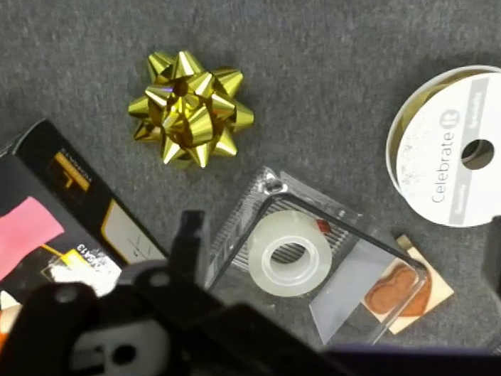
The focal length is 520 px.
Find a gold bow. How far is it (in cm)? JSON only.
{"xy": [190, 114], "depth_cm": 28.4}
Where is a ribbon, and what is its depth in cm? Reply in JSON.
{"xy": [472, 125], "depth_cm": 30.5}
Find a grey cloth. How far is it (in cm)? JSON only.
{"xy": [327, 4], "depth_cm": 29.0}
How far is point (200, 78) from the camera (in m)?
0.28
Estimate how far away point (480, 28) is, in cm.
30.1
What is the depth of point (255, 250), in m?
0.33
